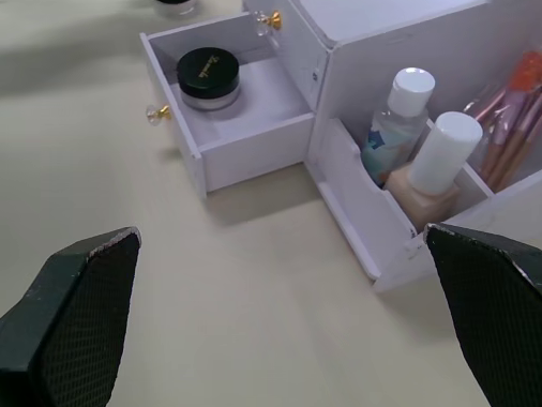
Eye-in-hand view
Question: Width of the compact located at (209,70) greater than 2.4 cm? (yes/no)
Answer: yes

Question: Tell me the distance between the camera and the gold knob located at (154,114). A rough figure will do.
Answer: 34 cm

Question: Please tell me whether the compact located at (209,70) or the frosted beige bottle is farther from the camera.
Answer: the compact

